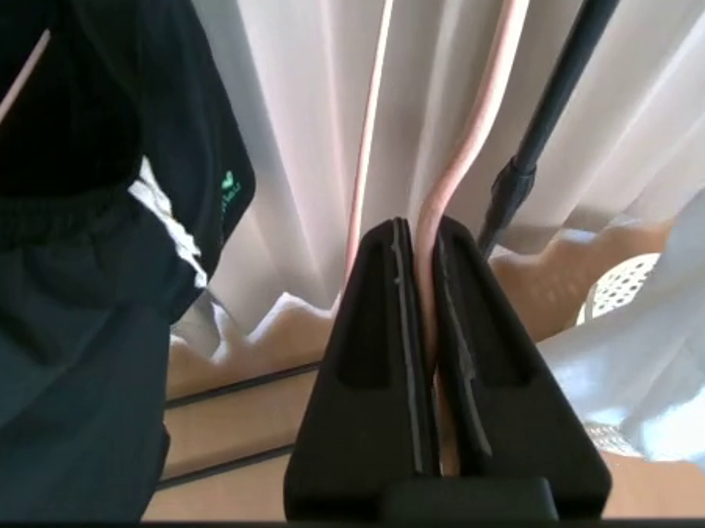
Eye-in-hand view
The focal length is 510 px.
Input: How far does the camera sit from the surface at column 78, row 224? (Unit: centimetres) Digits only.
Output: 28.1
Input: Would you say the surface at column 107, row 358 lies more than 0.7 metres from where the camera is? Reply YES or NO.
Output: NO
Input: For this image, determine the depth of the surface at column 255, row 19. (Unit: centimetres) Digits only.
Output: 48.1
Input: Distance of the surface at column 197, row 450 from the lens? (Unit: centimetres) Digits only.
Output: 115.2
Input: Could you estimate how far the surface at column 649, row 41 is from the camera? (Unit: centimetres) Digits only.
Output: 66.2
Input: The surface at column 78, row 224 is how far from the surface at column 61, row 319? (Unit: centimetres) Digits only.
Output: 6.4
